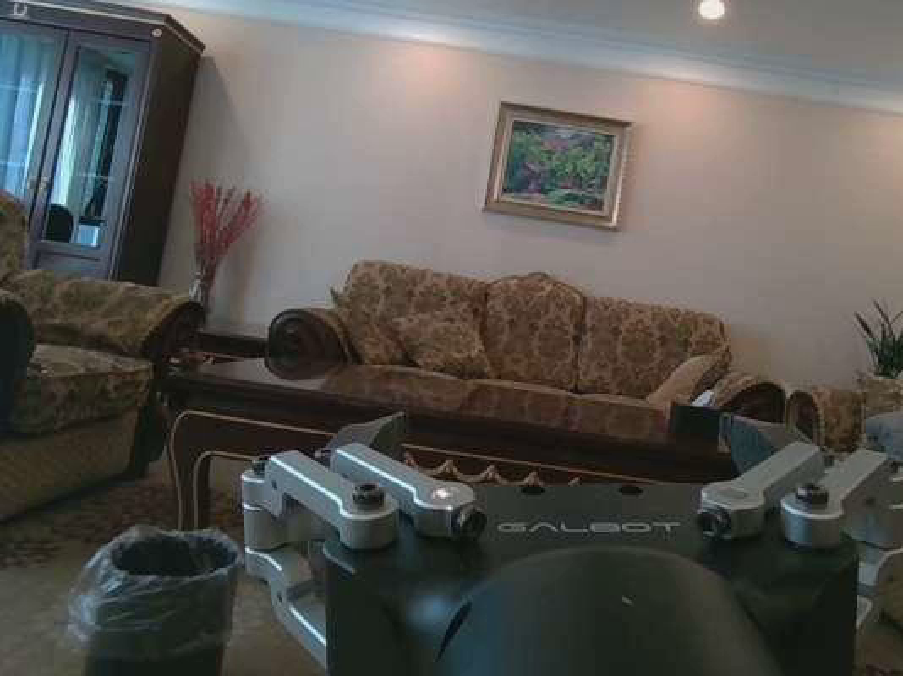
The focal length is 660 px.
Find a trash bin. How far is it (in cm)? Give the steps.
Pixel: (156, 597)
Edge pixels: (71, 600), (234, 600)
Span in the image = 234 - 71 = 163 px
Actual span ≈ 24.6 cm
Depth = focal length * actual span / span in the image = 660 * 24.6 / 163 = 99.6 cm
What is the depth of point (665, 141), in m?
3.73
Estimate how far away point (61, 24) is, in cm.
329.1
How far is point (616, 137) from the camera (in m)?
3.71
